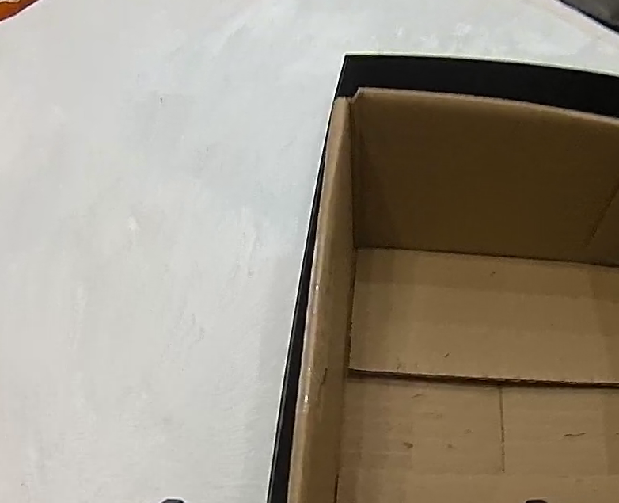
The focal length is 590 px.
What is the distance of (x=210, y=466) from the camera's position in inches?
9.79

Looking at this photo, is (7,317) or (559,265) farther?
(7,317)

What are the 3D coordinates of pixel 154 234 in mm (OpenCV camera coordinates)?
(-90, -12, 337)

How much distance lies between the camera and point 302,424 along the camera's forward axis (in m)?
0.152

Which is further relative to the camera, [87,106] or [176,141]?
[87,106]

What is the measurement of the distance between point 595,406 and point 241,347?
0.564ft

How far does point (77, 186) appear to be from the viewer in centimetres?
37.5

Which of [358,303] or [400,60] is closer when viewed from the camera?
[358,303]

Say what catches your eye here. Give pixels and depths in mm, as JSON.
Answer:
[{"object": "box", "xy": [522, 347], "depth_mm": 258}, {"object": "white blanket", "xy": [47, 236], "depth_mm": 352}]

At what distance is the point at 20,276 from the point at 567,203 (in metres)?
0.308

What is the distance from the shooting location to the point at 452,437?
0.788ft

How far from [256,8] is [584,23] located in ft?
0.891

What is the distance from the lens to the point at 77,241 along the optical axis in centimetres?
34.4

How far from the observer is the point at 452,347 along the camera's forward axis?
0.856ft

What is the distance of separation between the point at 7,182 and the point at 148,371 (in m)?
0.214

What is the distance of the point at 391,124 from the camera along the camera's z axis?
9.30 inches

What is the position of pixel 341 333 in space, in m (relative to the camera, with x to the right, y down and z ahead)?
(0.013, 0.032, 0.230)

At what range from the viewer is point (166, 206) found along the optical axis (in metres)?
0.349
